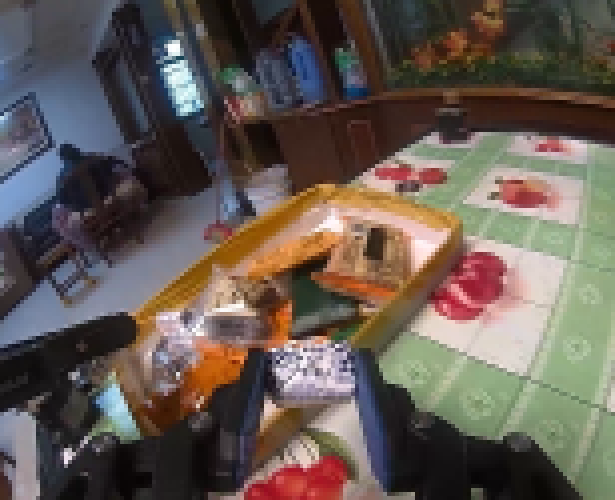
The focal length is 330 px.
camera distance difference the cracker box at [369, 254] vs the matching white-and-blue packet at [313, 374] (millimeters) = 139
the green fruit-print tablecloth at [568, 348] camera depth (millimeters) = 162
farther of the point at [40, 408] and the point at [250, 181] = point at [250, 181]
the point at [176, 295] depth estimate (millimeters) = 303
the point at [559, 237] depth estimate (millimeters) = 251
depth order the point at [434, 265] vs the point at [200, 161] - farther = point at [200, 161]
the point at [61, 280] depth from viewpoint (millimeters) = 2790
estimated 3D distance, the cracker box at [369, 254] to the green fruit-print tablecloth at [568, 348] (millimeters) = 165
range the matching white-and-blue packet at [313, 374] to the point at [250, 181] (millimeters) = 2073
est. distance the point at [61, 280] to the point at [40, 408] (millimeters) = 3522
